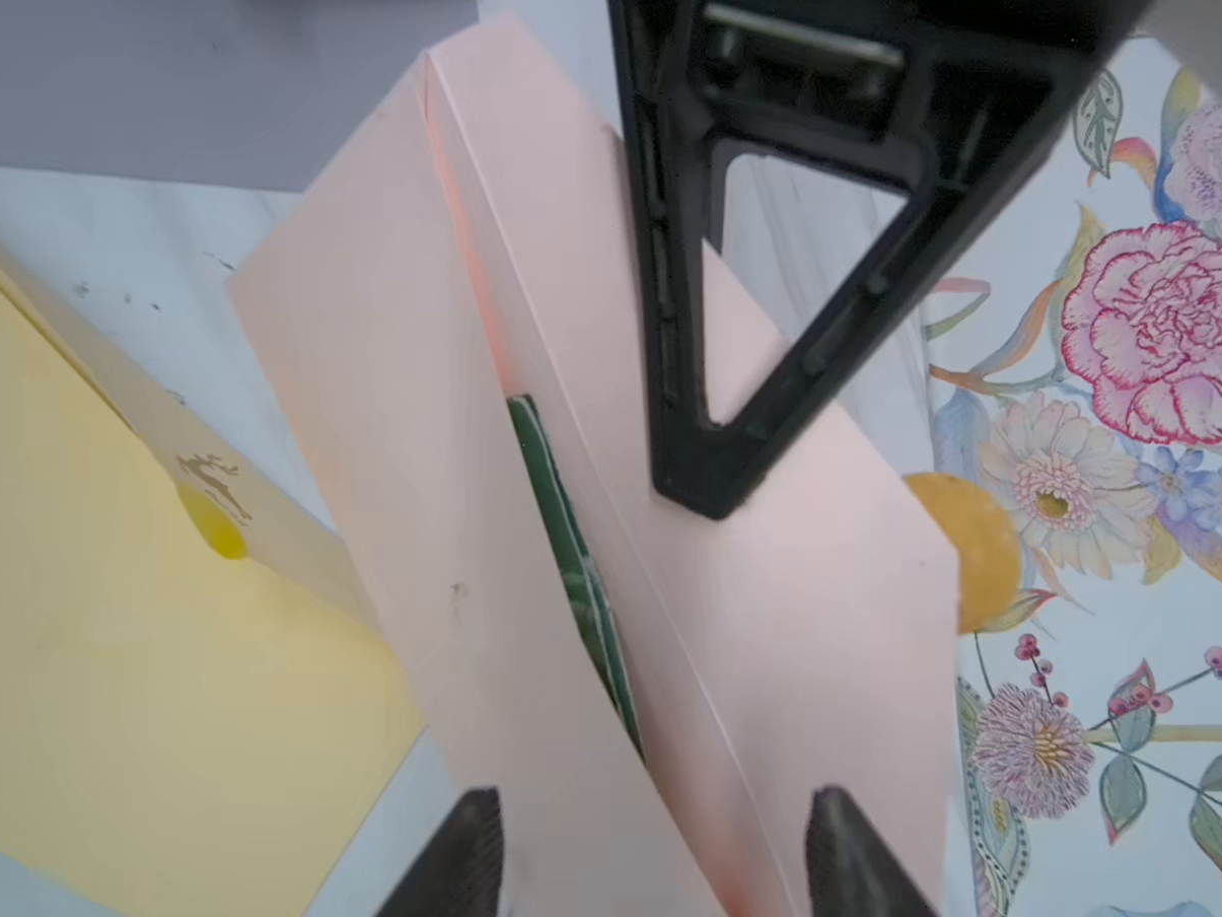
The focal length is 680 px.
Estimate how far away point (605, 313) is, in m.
0.124
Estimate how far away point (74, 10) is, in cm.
21.5
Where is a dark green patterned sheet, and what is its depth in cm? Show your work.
Pixel: (578, 558)
Opposite edges: (520, 393), (639, 753)
Size in the image = √((639 - 520)² + (753 - 393)²) = 379 px
True size ≈ 7.1 cm
Distance from the camera = focal length × true size / size in the image = 680 × 7.1 / 379 = 12.7 cm
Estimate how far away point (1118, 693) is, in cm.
50.0
